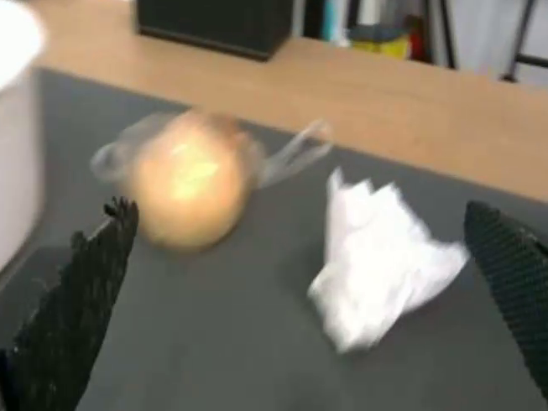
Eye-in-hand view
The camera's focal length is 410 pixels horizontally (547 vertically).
> What depth would a depth sensor at the camera report for the spot at (374, 189)?
1) 532 mm 2) 347 mm
2) 347 mm
> What depth would a depth sensor at the camera report for the spot at (524, 48)?
1) 2476 mm 2) 1605 mm 3) 1041 mm
1) 2476 mm
> What depth would a depth sensor at the camera report for the spot at (255, 300)?
1) 1437 mm 2) 254 mm 3) 806 mm 4) 452 mm
2) 254 mm
> What depth would a depth sensor at the camera report for the spot at (259, 127)?
1) 407 mm 2) 90 mm 3) 42 mm 4) 191 mm
1) 407 mm
